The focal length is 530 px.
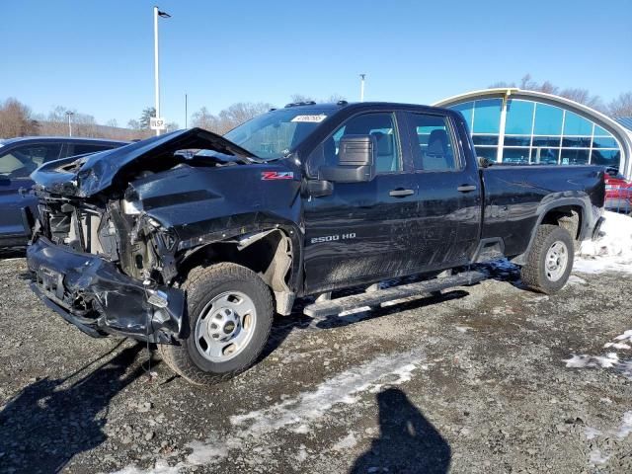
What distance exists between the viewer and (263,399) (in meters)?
3.66

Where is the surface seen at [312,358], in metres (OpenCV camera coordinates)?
(-0.03, 1.01, 4.36)

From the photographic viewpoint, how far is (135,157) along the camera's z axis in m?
3.37

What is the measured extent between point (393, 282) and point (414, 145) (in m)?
2.38

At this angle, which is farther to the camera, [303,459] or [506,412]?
[506,412]

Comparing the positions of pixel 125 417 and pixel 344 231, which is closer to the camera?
pixel 125 417

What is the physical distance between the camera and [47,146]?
7.41m

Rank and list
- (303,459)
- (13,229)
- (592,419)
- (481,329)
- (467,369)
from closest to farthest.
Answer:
(303,459)
(592,419)
(467,369)
(481,329)
(13,229)

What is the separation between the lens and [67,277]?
143 inches

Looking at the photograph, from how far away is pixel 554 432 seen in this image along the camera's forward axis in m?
3.34

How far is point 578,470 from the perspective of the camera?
294cm

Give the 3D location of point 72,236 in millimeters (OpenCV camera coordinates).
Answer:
(-1909, -4, 4137)

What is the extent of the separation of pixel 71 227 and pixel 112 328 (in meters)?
1.18

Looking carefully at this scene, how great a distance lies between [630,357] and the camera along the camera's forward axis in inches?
181

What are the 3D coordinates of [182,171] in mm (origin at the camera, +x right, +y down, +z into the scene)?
(-883, -434, 3482)

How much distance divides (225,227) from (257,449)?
143 cm

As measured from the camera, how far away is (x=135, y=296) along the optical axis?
132 inches

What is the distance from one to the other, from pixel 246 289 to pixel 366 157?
1.33 m

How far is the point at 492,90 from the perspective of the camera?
2962cm

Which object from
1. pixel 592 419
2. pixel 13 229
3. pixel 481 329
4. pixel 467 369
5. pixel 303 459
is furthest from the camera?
pixel 13 229

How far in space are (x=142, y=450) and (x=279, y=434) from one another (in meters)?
0.80

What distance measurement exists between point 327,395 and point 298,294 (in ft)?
2.76

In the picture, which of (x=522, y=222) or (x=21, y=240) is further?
(x=21, y=240)
